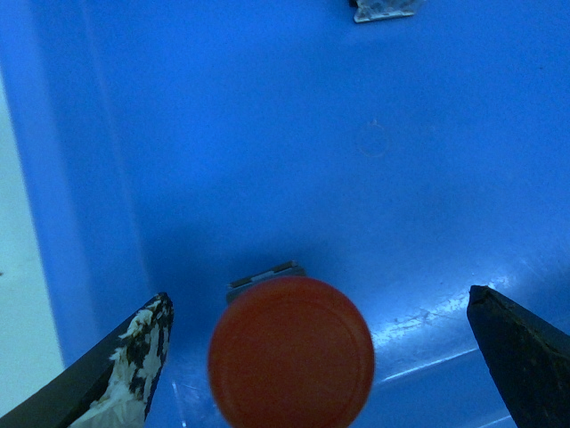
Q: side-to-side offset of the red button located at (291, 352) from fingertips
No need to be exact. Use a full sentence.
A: The TCP must translate sideways to align with the red button located at (291, 352), by 1 cm to the left.
